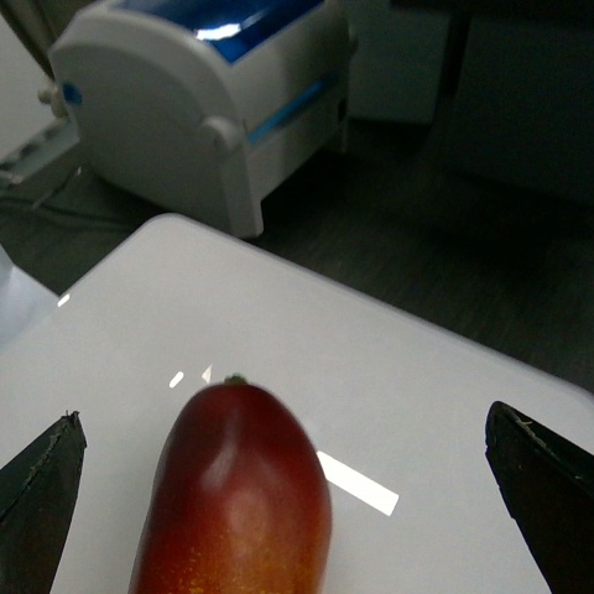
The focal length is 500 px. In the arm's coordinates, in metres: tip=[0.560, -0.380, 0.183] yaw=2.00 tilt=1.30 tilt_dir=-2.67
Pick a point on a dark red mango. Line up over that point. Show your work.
Dark red mango: pixel (240, 512)
Where the gripper would land: (304, 538)
Error right in the picture: about -0.019 m
Error up in the picture: about 0.007 m
Picture right, in the arm's axes = (cos(yaw), sin(yaw)) = (cos(2.00), sin(2.00)) = (-0.416, 0.909)
Picture up, in the arm's axes = (-sin(yaw), cos(yaw)) = (-0.909, -0.416)
Move = error right * picture right + error up * picture up = -0.019 * (-0.416, 0.909) + 0.007 * (-0.909, -0.416) = (0.002, -0.020) m
Goal = tip + move = (0.560, -0.380) + (0.002, -0.020) = (0.562, -0.400) m
Distance to move = sqrt(0.002^2 + (-0.020)^2) = 0.02010 m
Lined up before the move (within 0.02 m)? 0.02010 >= 0.02, so no
